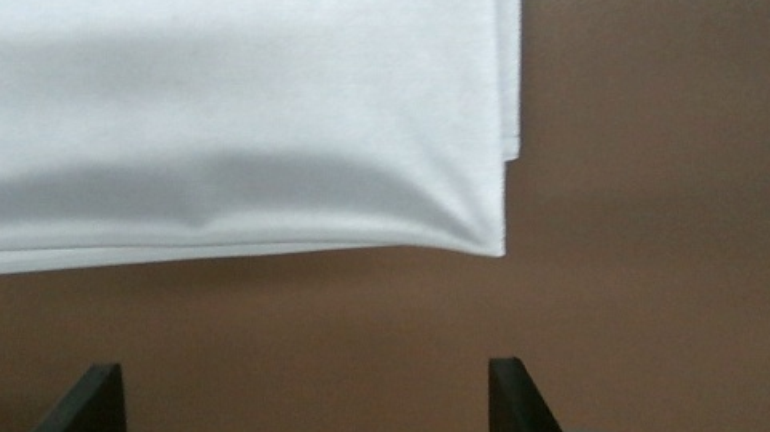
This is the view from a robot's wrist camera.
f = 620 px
Aiming the tool tip at the cloth at (170, 5) without moving forward requires 0.064 m left and 0.106 m up.
Along the tool axis, the cloth at (170, 5) sits beyond the tool tip by 0.110 m.
